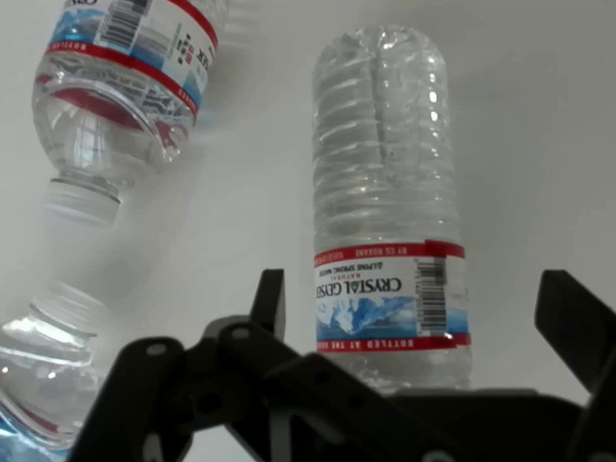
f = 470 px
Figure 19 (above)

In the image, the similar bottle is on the left.
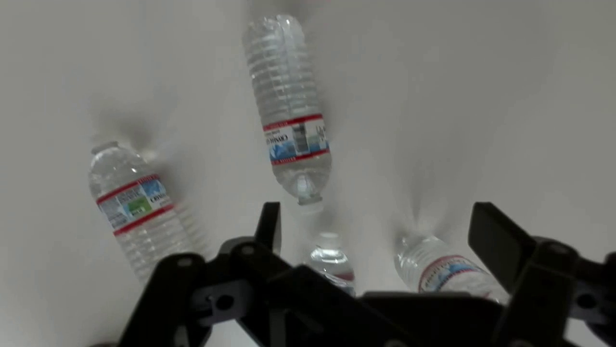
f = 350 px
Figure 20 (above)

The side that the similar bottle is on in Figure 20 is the right.
